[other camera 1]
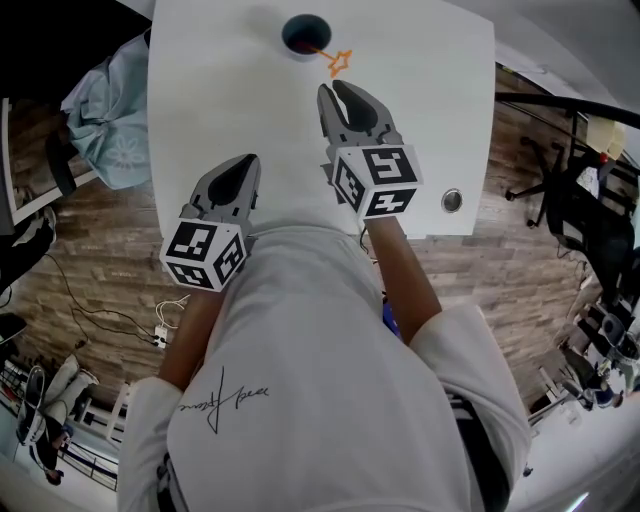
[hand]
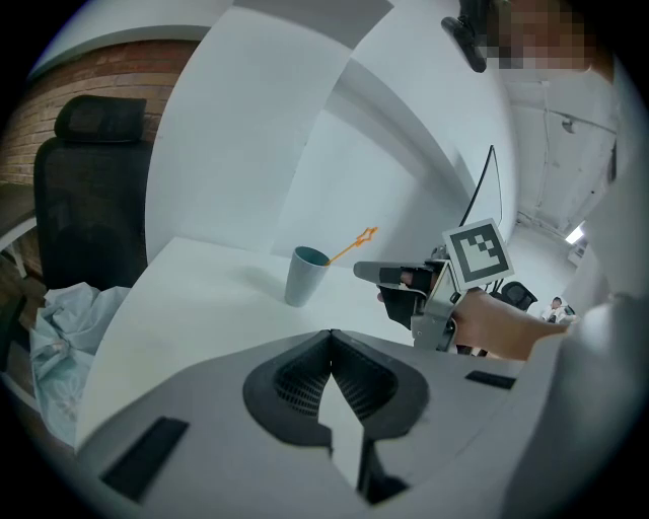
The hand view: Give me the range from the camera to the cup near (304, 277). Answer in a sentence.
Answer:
The distance from the camera to the cup near (304, 277) is 28.3 cm.
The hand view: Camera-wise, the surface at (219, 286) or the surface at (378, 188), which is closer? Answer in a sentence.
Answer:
Weighing the surface at (219, 286) against the surface at (378, 188) for camera distance, the nearer is the surface at (219, 286).
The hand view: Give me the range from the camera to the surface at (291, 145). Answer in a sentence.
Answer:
The surface at (291, 145) has a depth from the camera of 34.7 cm.
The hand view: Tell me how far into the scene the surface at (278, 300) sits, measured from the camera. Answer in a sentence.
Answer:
The surface at (278, 300) sits 31.9 cm from the camera.
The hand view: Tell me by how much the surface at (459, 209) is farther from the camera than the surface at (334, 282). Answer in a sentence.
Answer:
The depth of the surface at (459, 209) minus the depth of the surface at (334, 282) comes out to 58.7 cm.
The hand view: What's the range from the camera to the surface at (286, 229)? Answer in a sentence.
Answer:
From where the picture was taken, the surface at (286, 229) is about 64.3 cm away.
